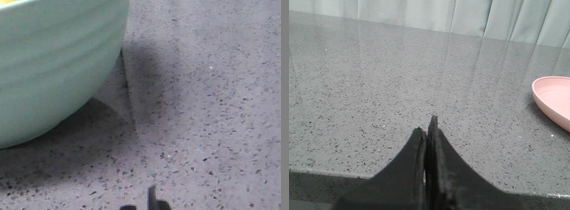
What's the distance to pixel (195, 191) from the camera position? Answer: About 0.200 metres.
Quick one: depth of the bowl at (1, 68)? Answer: Roughly 0.175 metres.
please estimate depth for pixel (263, 171) Answer: The depth is 0.206 metres.
Roughly how much farther back than pixel (85, 29) is pixel (176, 110)? Answer: Close to 0.072 metres.
Say the depth of pixel (30, 199). Answer: Its depth is about 0.207 metres.
Camera distance of pixel (168, 205)? Answer: The depth is 0.111 metres.
Report the depth value at pixel (218, 136). Answer: Roughly 0.236 metres.
